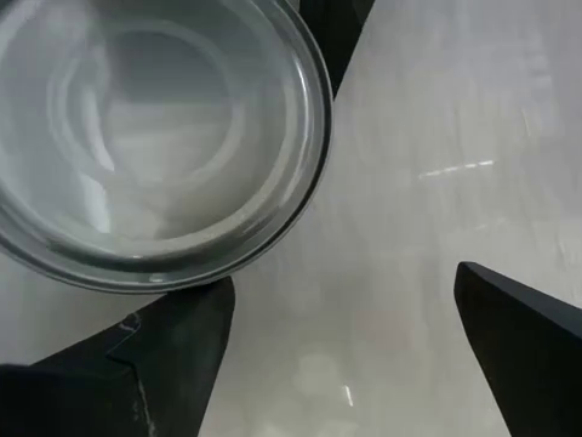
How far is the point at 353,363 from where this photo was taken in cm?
12.9

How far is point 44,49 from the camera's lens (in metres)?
0.089

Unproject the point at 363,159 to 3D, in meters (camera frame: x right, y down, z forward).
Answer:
(0.026, -0.021, 0.141)

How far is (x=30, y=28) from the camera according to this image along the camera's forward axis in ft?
0.280

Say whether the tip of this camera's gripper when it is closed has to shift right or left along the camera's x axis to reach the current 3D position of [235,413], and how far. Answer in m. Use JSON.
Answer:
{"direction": "left", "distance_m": 0.034}

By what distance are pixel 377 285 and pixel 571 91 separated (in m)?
0.124

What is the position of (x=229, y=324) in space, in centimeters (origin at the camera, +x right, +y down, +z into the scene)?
(-1.5, 2.7, 10.1)

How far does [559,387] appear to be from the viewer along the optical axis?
6.7cm

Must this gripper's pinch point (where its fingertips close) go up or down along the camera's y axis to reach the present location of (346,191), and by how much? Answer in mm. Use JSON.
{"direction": "up", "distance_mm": 28}

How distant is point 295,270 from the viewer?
13.0 centimetres

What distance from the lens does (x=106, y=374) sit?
0.182 feet

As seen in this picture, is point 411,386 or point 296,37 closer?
point 296,37

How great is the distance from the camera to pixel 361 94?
0.476 ft

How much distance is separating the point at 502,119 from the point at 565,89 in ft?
0.124

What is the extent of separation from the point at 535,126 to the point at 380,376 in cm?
11.8

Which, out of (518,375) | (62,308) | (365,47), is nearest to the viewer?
(518,375)

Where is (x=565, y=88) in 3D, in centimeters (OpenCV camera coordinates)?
(11.9, -5.7, 16.2)

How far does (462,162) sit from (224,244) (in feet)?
0.343

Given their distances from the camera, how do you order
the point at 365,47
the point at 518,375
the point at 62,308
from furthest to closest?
the point at 365,47 > the point at 62,308 > the point at 518,375

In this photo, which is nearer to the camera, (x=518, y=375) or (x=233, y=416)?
(x=518, y=375)

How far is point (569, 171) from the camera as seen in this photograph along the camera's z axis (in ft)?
0.509

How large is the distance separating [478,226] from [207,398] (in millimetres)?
111

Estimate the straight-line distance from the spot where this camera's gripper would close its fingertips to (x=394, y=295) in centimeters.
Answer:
3.3

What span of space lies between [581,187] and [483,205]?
49 mm

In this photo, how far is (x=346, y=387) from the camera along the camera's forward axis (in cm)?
12.7

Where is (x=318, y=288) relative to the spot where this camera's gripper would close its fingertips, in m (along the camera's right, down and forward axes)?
(-0.008, 0.005, 0.022)
